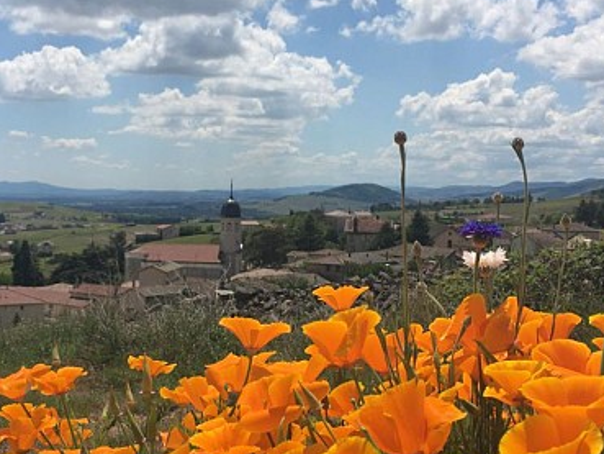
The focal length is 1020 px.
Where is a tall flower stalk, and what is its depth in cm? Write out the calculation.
Pixel: (524, 259)
Opposite edges: (519, 136), (519, 325)
Apparent size = 325 − 136 = 189 px
Actual size ≈ 22.0 cm
Distance = focal length × actual size ÷ apparent size = 1020 × 22.0 ÷ 189 = 118.7 cm
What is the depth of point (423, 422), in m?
1.161
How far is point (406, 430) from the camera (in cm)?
116.1
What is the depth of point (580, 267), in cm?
156.6
